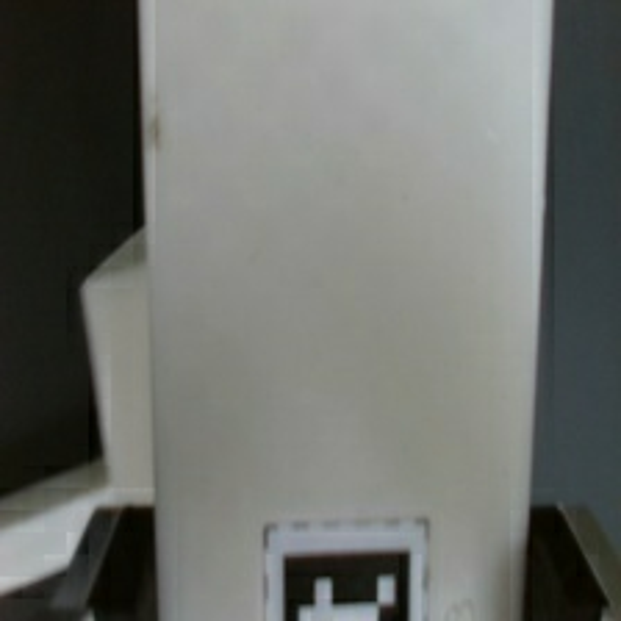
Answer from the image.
How far from the camera would you say the spot at pixel (9, 320) is in cm? No need to be exact.
26
What distance is the spot at pixel (54, 54) from the camera at in cm? No need to be exact.
24
Need the camera-distance difference: the spot at pixel (15, 370) minus the spot at pixel (4, 564). (in cm) No need to be exact.
3
